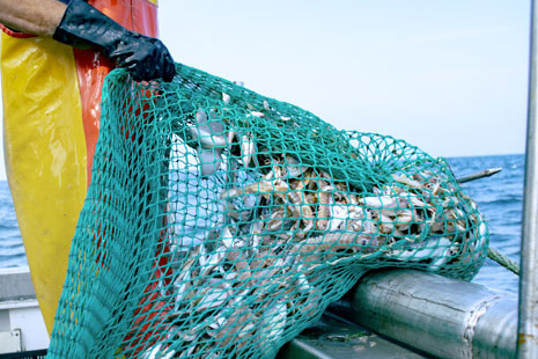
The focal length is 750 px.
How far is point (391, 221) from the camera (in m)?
1.34
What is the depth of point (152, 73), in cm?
146.7
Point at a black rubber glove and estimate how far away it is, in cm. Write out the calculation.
Pixel: (115, 42)
Endpoints: (64, 15), (175, 73)
Size in the image = sqrt((175 - 64)^2 + (73 - 15)^2) = 125 px
Actual size ≈ 25.2 cm
Distance from the camera = focal length * actual size / size in the image = 750 * 25.2 / 125 = 151.2 cm
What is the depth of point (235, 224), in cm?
132.5
